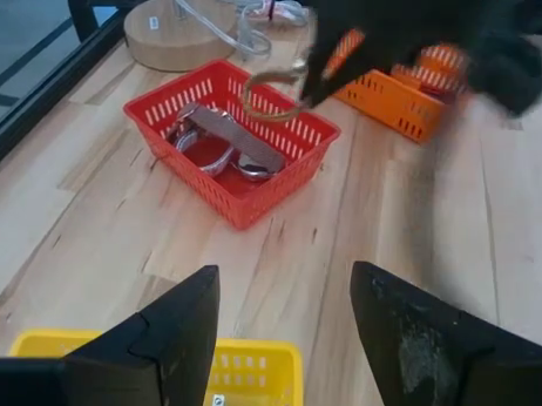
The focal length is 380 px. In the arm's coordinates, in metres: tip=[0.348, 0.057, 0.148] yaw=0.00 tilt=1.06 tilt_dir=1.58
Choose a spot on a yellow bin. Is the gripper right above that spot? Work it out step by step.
Yellow bin: pixel (256, 370)
Spot straight below the gripper: (280, 396)
Gap right in the image ≈ -0.013 m
Gap up in the image ≈ 0.018 m
Image right, in the arm's axes = (cos(yaw), sin(yaw)) = (cos(0.00), sin(0.00)) = (1.000, 0.000)
Image up, in the arm's axes = (-sin(yaw), cos(yaw)) = (0.000, 1.000)
Move = gap right × image right + gap up × image up = -0.013 × (1.000, 0.000) + 0.018 × (0.000, 1.000) = (-0.013, 0.018) m
Target = tip + move = (0.348, 0.057) + (-0.013, 0.018) = (0.335, 0.075) m
Distance to move = √((-0.013)² + 0.018²) = 0.022 m
Lined up (within 0.02 m)? 0.022 ≥ 0.02, so no
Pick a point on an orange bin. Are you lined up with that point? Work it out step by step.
Orange bin: pixel (388, 97)
Spot straight below the gripper: (280, 396)
Gap right in the image ≈ 0.116 m
Gap up in the image ≈ 0.264 m
Image right, in the arm's axes = (cos(yaw), sin(yaw)) = (cos(0.00), sin(0.00)) = (1.000, 0.000)
Image up, in the arm's axes = (-sin(yaw), cos(yaw)) = (0.000, 1.000)
Move = gap right × image right + gap up × image up = 0.116 × (1.000, 0.000) + 0.264 × (0.000, 1.000) = (0.116, 0.264) m
Target = tip + move = (0.348, 0.057) + (0.116, 0.264) = (0.464, 0.321) m
Distance to move = √(0.116² + 0.264²) = 0.288 m
Lined up (within 0.02 m)? 0.288 ≥ 0.02, so no
